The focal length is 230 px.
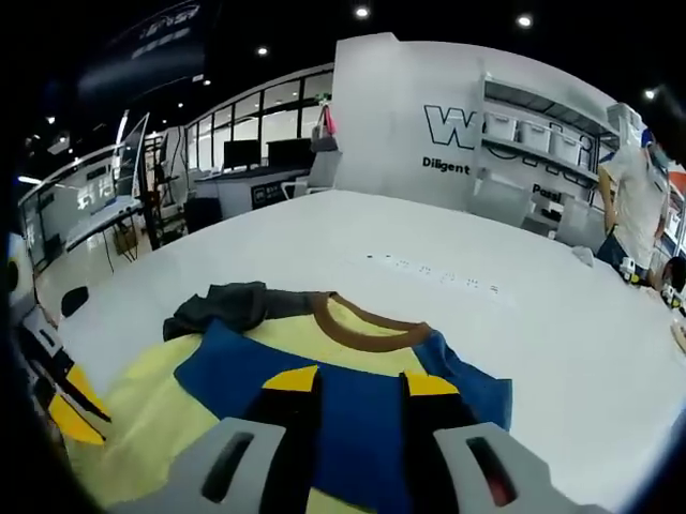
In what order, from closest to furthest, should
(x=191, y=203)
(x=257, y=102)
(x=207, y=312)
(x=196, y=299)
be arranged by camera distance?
(x=207, y=312), (x=196, y=299), (x=191, y=203), (x=257, y=102)

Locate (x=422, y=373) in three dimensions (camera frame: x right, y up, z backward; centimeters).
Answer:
(6.2, -9.8, -18.9)

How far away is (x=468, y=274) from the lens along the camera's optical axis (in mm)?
369

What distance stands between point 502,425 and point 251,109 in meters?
5.126

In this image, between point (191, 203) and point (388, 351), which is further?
point (191, 203)

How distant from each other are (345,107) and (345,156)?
25.72 inches

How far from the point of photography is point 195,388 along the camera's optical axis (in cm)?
14.4

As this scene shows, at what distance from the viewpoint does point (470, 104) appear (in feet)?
5.720

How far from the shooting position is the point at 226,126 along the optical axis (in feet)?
12.269

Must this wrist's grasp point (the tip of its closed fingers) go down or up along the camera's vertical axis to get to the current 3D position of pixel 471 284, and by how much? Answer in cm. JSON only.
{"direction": "up", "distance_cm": 2.9}

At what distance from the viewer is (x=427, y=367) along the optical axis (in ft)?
0.636

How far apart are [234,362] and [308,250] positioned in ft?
0.897

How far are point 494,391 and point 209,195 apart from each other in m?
2.765

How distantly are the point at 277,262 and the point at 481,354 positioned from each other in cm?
33.7

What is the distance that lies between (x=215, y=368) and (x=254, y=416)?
151mm

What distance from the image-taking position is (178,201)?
2940mm

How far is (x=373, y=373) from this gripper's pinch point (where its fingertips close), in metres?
0.074

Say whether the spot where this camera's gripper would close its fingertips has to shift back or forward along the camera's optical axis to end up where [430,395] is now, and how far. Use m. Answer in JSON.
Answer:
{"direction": "back", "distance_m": 0.046}

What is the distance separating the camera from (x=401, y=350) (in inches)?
8.35

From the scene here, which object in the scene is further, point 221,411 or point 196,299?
point 196,299

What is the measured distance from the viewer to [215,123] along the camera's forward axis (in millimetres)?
3805

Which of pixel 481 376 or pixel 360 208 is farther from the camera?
pixel 360 208

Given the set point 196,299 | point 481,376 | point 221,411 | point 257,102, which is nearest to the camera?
point 221,411

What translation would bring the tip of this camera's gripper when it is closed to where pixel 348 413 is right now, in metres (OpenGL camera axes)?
(-0.017, -0.059, -0.025)

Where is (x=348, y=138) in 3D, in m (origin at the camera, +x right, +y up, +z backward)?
(-0.092, 1.576, -2.420)

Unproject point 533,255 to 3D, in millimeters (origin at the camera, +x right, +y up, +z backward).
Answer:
(482, 36, -480)

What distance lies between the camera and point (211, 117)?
12.314ft
